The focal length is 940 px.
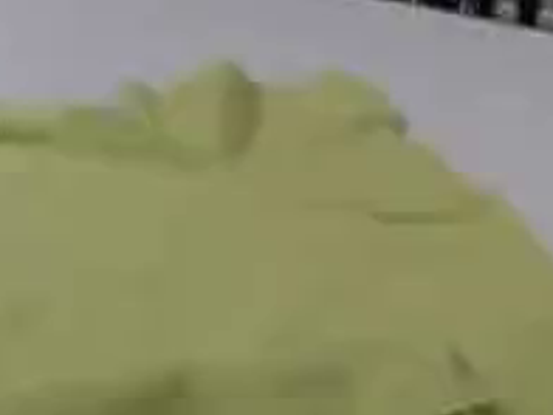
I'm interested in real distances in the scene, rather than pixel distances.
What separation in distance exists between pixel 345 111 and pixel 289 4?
0.649 ft

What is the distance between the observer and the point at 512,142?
54.2 centimetres

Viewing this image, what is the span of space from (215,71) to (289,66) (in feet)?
0.275

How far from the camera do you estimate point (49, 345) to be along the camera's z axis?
0.368 meters

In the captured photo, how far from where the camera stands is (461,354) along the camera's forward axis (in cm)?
36.6

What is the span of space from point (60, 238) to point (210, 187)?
0.076 m

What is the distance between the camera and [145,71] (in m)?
0.590

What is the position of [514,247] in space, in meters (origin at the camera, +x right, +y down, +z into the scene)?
(0.111, 0.018, 0.432)

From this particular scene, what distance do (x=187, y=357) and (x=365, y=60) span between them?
32.3cm

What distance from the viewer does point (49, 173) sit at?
47.7cm

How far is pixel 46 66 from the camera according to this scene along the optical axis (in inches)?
23.11

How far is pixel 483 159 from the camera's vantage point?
521 mm

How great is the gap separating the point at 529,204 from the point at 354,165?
93mm

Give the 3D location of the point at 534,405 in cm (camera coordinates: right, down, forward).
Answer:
(9.6, 7.4, 34.1)

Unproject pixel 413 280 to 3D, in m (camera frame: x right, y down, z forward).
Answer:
(0.060, 0.032, 0.411)

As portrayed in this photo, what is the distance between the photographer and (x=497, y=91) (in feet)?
1.995

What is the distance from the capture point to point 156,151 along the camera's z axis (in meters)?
0.497

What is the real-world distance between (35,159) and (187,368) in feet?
0.591
